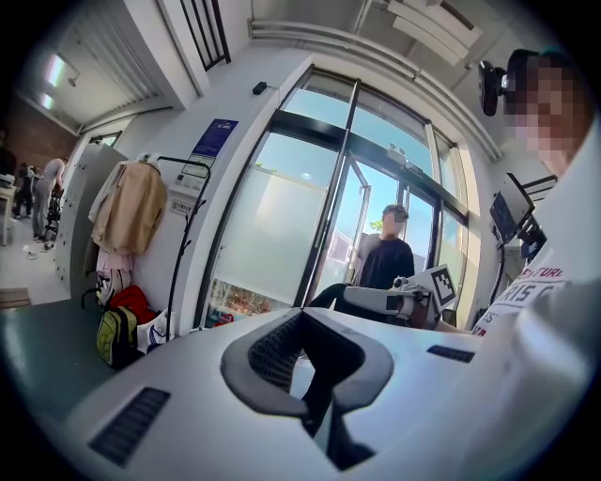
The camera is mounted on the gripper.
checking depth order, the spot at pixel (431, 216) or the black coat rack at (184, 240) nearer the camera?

the black coat rack at (184, 240)

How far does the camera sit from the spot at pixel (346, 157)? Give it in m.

1.45 m

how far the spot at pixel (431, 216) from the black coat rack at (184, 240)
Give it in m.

2.70 m

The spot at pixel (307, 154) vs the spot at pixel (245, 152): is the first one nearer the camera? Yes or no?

no

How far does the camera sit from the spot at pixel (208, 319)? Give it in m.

1.43 m

